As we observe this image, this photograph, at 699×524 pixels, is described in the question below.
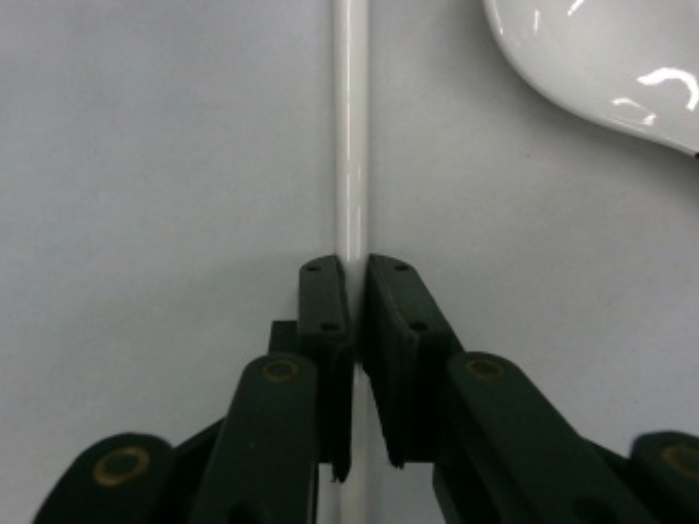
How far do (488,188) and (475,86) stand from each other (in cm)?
2.4

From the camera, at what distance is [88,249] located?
0.101 meters

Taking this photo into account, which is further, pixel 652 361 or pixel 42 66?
pixel 652 361

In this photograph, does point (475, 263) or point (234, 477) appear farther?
point (475, 263)

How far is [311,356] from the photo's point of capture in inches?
2.85

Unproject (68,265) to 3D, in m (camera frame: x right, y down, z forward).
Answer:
(-0.063, 0.001, 0.101)

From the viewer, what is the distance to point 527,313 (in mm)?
116

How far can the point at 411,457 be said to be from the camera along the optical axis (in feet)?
0.242

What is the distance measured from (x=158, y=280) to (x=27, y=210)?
0.032 metres

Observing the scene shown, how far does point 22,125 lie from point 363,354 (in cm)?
8.8

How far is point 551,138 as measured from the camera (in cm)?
11.4

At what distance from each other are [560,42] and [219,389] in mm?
105

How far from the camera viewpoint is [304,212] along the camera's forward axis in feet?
0.352

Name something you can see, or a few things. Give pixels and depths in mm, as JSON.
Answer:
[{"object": "white ceramic spoon", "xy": [641, 75], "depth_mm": 106}]

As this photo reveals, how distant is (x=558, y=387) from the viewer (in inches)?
4.66

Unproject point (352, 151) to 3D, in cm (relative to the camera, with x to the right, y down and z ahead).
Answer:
(0.1, -2.5, 10.6)

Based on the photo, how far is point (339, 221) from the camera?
0.106 meters

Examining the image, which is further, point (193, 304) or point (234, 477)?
point (193, 304)
